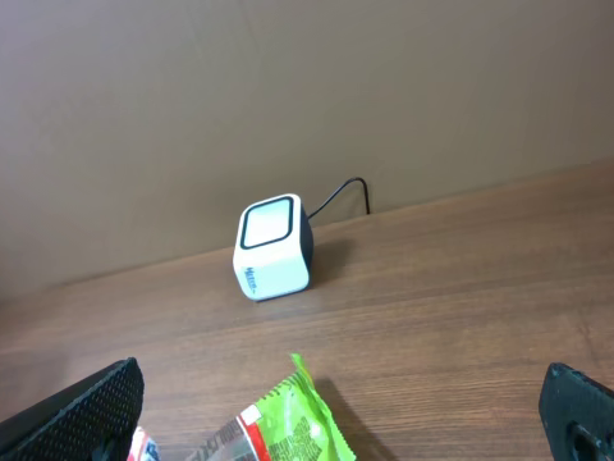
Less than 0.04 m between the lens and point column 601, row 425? No.
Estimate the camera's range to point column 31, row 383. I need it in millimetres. 555 mm.
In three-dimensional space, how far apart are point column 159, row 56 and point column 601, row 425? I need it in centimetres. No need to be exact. 65 cm.
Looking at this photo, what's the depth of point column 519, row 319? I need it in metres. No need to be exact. 0.33 m.
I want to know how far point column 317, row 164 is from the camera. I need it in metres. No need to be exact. 0.62 m.
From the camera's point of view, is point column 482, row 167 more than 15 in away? Yes.
